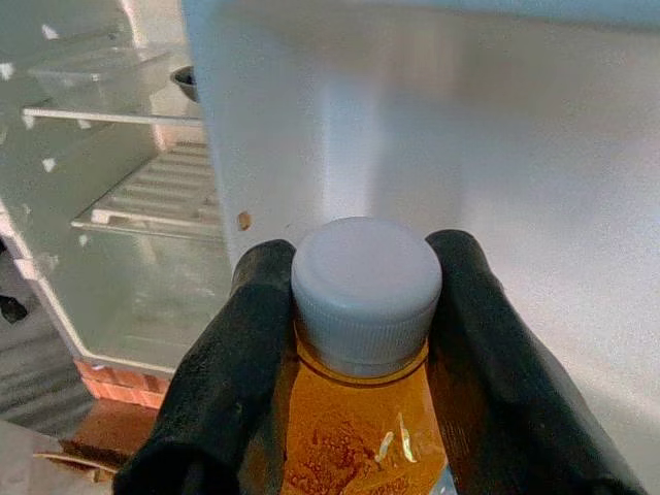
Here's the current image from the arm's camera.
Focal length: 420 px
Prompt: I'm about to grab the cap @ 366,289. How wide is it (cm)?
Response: Around 2.6 cm

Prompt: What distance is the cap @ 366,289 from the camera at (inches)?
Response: Around 2.8 in

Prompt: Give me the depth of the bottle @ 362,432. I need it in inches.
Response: Around 3.5 in

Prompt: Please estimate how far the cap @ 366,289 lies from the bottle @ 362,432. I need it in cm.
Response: Around 3.8 cm

